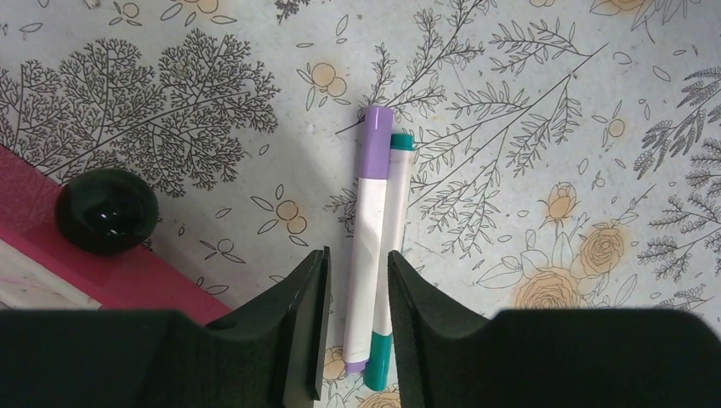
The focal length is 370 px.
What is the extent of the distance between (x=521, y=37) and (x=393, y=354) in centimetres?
16.4

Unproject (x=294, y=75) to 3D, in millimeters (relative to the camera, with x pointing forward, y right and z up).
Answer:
(155, -29, 56)

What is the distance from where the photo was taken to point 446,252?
0.181m

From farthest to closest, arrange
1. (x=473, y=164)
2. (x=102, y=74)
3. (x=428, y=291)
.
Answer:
(x=473, y=164), (x=102, y=74), (x=428, y=291)

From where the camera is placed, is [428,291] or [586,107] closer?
[428,291]

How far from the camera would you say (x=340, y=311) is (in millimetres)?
177

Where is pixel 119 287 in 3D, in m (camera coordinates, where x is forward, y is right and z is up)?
(0.119, -0.080, -0.026)

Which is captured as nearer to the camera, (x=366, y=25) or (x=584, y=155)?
(x=366, y=25)

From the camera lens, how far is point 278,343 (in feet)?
0.204

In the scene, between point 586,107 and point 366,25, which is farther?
point 586,107

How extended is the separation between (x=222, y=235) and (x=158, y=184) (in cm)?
3.4

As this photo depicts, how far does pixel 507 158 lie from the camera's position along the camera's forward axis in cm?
17.8

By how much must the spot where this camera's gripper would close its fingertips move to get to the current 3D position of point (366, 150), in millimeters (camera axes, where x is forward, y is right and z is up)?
(6, 4, 43)

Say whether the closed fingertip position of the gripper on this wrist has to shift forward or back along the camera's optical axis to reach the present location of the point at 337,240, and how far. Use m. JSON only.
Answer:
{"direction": "forward", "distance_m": 0.021}

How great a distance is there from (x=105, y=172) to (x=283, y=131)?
0.067 meters

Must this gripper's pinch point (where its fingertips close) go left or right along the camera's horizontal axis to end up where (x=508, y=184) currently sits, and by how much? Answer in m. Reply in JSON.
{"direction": "right", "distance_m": 0.075}

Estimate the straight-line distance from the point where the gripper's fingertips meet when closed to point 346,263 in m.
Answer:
0.026

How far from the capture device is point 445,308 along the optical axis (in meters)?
0.084

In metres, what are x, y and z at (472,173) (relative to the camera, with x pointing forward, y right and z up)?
(0.176, 0.053, 0.016)

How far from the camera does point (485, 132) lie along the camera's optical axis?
0.173 meters

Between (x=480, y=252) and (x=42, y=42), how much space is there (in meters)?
0.206

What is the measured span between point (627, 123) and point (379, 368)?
176 millimetres

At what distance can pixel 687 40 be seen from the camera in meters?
0.183

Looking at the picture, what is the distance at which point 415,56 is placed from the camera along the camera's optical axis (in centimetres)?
16.2

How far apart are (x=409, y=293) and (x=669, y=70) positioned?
19.3 centimetres

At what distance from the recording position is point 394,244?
0.166m

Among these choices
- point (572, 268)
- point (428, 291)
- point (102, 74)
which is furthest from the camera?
point (572, 268)
